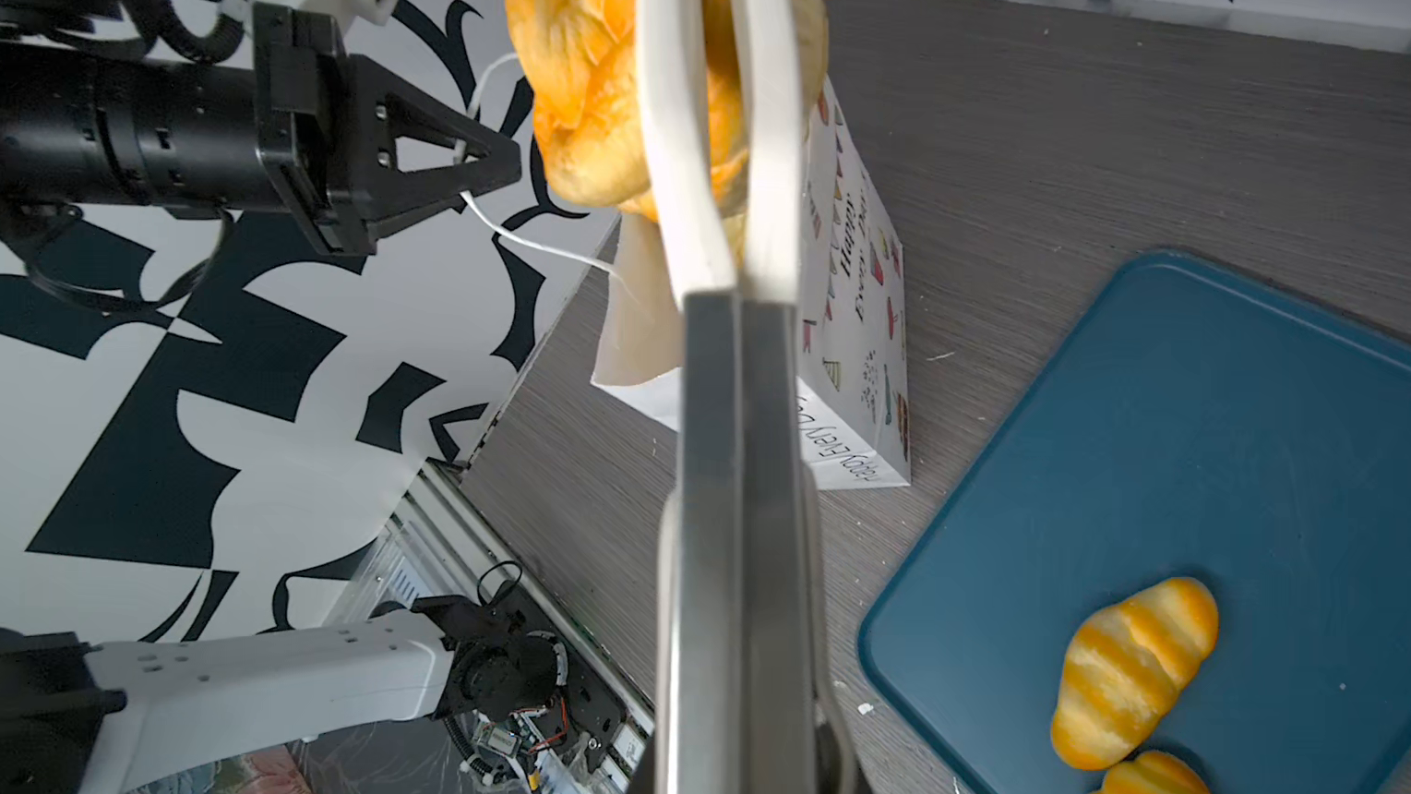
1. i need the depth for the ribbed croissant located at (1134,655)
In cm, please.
approx. 37.5 cm
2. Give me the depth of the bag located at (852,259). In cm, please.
approx. 38.3 cm
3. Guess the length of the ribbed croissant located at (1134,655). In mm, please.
approx. 131 mm
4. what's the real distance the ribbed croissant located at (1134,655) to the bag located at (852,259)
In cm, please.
approx. 28.3 cm
